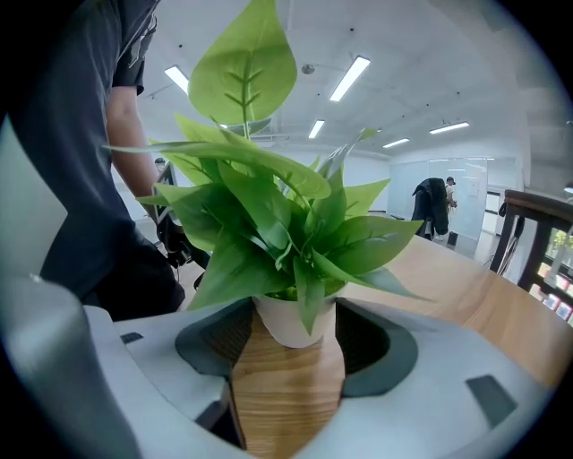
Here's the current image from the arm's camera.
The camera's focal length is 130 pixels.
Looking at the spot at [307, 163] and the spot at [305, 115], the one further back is the spot at [307, 163].
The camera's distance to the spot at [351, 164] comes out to four hundred eighty-three centimetres.
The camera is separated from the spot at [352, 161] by four hundred eighty centimetres.
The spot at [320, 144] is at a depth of four hundred sixty-two centimetres.
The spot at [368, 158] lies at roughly four hundred seventy-three centimetres from the camera.
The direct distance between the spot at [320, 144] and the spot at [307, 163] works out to ninety-one centimetres.
